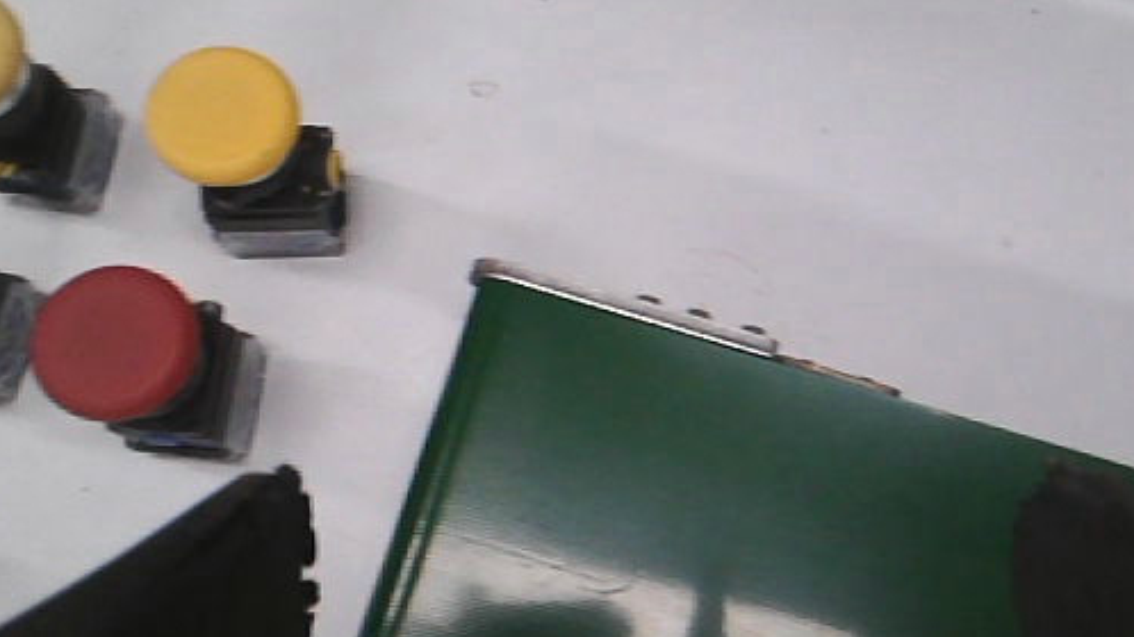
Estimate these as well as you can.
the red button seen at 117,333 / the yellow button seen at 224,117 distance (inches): 2.3
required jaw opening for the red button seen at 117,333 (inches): 1.5
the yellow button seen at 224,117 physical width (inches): 1.4
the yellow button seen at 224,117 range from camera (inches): 11.1
